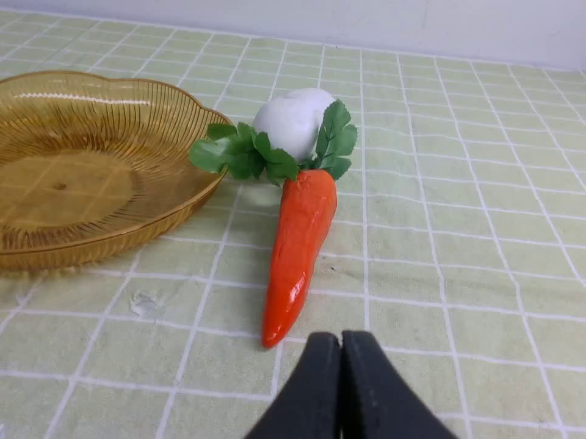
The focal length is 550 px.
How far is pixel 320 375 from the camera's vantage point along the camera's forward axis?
0.094 metres

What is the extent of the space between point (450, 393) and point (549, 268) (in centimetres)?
14.0

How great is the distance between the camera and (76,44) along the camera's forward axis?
0.649 meters

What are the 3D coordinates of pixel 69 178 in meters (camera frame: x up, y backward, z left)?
(0.030, -0.417, 0.163)

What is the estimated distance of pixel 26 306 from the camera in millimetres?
312

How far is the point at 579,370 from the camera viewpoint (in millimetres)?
294

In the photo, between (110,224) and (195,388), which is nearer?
(195,388)

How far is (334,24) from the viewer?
0.709 m

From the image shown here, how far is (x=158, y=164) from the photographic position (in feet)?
1.444

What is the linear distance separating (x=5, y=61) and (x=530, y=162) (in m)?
0.534

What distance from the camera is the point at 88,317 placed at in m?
0.306

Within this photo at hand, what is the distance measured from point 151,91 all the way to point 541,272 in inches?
13.23

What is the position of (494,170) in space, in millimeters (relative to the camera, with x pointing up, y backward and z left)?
(43, -476, -176)

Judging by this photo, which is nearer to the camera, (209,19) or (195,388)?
(195,388)

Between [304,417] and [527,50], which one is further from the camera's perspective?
[527,50]

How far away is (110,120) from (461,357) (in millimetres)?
337

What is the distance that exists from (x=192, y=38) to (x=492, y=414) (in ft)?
1.892

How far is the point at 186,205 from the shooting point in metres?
0.341

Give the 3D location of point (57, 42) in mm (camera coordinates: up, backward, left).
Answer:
(202, -653, 267)

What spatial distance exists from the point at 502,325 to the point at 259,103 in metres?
0.332

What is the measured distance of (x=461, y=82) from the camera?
0.643 meters

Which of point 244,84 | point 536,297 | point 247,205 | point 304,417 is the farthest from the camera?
point 244,84

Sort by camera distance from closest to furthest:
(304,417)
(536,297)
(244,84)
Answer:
(304,417)
(536,297)
(244,84)
